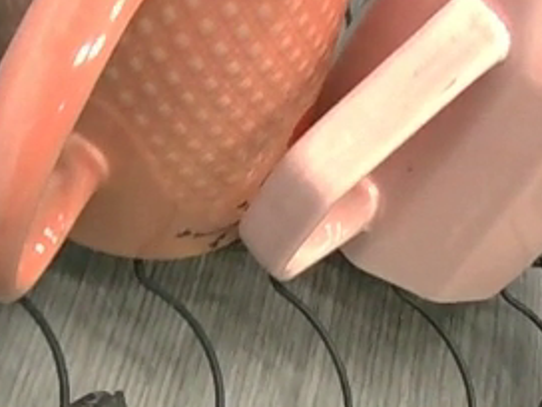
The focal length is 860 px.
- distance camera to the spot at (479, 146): 0.187 m
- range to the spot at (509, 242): 0.210 m
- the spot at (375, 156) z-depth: 0.174 m
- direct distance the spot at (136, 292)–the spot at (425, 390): 0.084 m
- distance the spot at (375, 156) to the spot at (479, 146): 0.028 m
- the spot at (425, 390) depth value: 0.237 m
